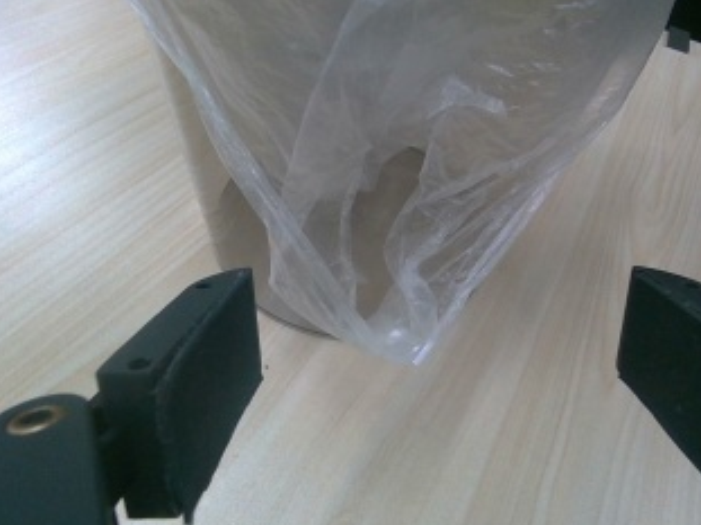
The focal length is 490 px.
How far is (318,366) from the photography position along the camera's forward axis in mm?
206

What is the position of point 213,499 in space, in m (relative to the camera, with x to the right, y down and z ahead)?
(-0.047, 0.082, 0.173)

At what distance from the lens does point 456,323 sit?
22.5 cm

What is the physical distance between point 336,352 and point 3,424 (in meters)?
0.154

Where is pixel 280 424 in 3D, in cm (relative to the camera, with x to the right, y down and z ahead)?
(-2.6, 6.2, 19.0)

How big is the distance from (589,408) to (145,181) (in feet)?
0.790

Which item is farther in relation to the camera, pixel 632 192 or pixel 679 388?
pixel 632 192

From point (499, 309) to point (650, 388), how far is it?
6.27 inches

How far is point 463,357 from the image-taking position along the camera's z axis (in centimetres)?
21.5

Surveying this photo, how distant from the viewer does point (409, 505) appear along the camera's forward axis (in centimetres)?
17.6

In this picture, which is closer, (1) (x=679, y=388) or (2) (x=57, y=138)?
(1) (x=679, y=388)

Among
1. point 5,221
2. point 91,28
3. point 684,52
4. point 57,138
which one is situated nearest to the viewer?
point 5,221

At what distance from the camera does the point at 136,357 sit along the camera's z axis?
2.70 inches

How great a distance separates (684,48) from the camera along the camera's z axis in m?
0.429

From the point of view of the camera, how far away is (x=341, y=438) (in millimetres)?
189

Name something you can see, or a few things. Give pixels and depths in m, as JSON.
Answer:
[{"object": "matt beige bin", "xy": [242, 237], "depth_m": 0.203}]

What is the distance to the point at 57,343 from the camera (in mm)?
202

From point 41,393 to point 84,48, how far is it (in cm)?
24.1
